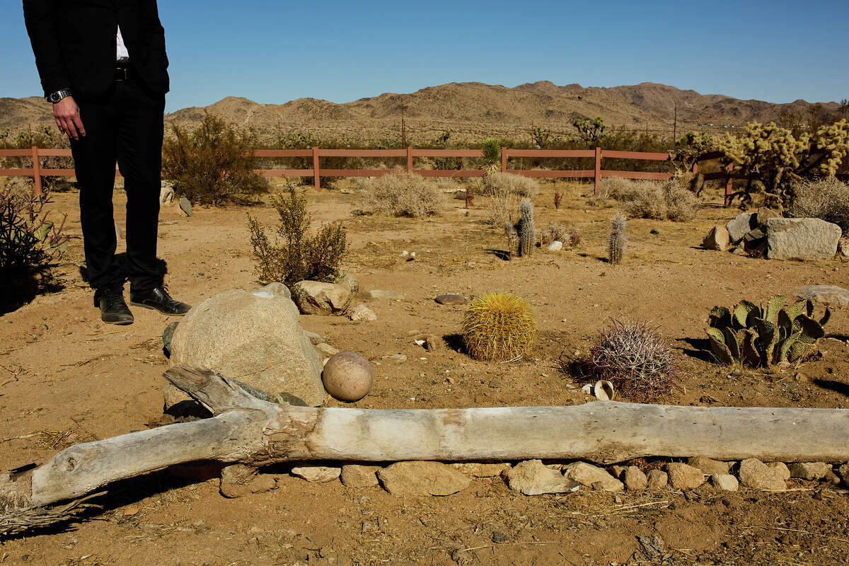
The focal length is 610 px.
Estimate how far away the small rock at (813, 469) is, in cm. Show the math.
Edge pixels: (789, 469), (831, 468)
Physical size ≈ 22.5 cm
Size in the image = √((831 - 789)² + (469 - 468)²) = 42 px
Depth = focal length × physical size / size in the image = 610 × 22.5 / 42 = 326.8 cm
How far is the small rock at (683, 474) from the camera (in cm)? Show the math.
Edge pixels: (668, 475), (704, 475)
Physical size ≈ 19.2 cm
Size in the image = 704 - 668 = 36 px
Depth = focal length × physical size / size in the image = 610 × 19.2 / 36 = 325.3 cm
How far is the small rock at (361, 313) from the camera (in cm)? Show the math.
Edge pixels: (348, 315), (376, 315)
Physical size ≈ 27.9 cm
Size in the image = 376 - 348 = 28 px
Depth = focal length × physical size / size in the image = 610 × 27.9 / 28 = 607.8 cm
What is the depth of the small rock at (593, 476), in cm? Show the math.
Edge pixels: (566, 466), (623, 490)
Physical size ≈ 32.9 cm
Size in the image = √((623 - 566)² + (490 - 466)²) = 62 px
Depth = focal length × physical size / size in the image = 610 × 32.9 / 62 = 323.7 cm
